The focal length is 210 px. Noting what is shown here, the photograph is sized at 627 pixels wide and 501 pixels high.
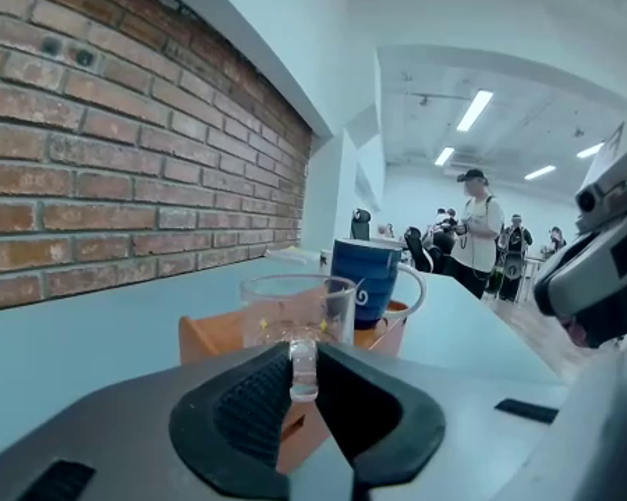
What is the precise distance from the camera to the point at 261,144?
2.323 feet

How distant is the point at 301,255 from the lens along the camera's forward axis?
0.923 m

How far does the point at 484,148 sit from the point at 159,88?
18.420ft

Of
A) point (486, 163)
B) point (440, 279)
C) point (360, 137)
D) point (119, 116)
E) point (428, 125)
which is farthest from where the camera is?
point (486, 163)

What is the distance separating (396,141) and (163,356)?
5.247m

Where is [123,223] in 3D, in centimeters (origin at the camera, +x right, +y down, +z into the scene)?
(-37.8, -5.2, 32.5)

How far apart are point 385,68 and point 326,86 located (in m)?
2.178

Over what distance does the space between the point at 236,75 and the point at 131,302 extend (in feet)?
2.243

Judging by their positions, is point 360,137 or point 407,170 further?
point 407,170

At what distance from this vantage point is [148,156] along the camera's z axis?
0.346 metres

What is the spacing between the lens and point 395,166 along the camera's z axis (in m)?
4.865

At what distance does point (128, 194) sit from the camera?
32.6 cm

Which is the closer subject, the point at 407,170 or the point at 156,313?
the point at 156,313

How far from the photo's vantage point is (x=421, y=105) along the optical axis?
2730mm

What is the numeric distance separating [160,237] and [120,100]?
0.306 metres

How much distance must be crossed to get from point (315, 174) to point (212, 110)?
710mm

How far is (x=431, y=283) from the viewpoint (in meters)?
0.755

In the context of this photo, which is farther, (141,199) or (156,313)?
(141,199)

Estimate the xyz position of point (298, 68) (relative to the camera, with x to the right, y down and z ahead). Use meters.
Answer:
(-0.041, -0.641, 0.598)

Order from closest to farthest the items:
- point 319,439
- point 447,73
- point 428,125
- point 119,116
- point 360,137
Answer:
point 319,439 < point 119,116 < point 360,137 < point 447,73 < point 428,125

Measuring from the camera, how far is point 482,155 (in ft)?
13.253

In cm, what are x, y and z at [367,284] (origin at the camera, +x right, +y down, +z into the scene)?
(5.2, 3.3, 20.1)

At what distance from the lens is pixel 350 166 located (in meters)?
1.259
